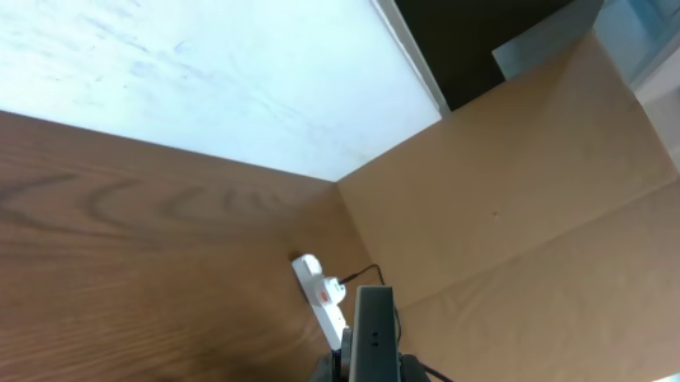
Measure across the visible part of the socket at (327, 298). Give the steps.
Physical size: about 7.0 cm
Edge pixels: (311, 306), (346, 290)
Size in pixels = sqrt((346 - 311)^2 + (306 - 290)^2) = 38 px
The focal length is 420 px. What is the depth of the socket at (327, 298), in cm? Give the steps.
Depth = focal length * physical size / size in pixels = 420 * 7.0 / 38 = 77.4 cm
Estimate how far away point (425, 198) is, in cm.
114.5
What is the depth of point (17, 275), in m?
0.349
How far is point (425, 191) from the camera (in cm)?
114.4
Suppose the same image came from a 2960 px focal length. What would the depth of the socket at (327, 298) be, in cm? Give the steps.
Depth = focal length * physical size / size in pixels = 2960 * 7.0 / 38 = 545.3 cm
